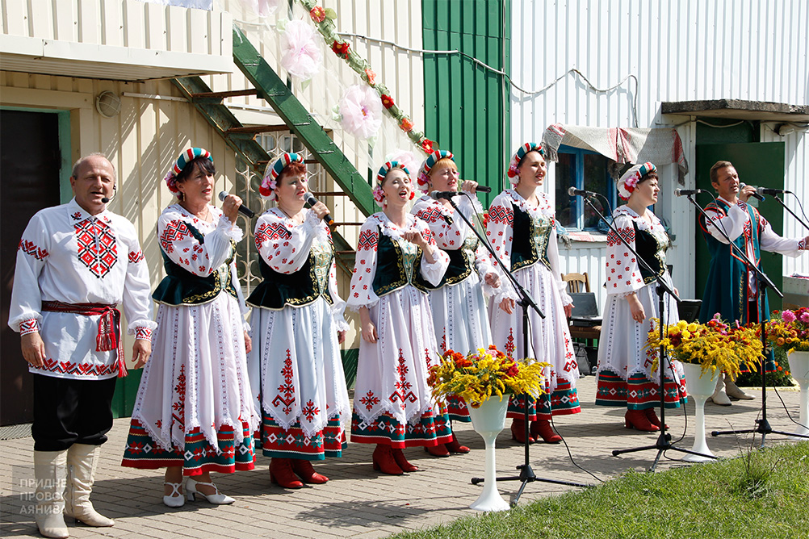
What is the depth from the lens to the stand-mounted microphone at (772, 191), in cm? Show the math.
Opposite edges: (756, 189), (792, 193)
Real span across the line of sight ≈ 27.5 cm
Span in the image = √((792 − 756)² + (193 − 189)²) = 36 px
Focal length ≈ 980 px
Distance from the camera = focal length × real span / span in the image = 980 × 27.5 / 36 = 748.6 cm
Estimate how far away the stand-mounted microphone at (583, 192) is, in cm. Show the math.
Opposite edges: (567, 190), (596, 192)
Real span across the line of sight ≈ 18.5 cm
Span in the image = √((596 − 567)² + (192 − 190)²) = 29 px
Distance from the camera = focal length × real span / span in the image = 980 × 18.5 / 29 = 625.2 cm
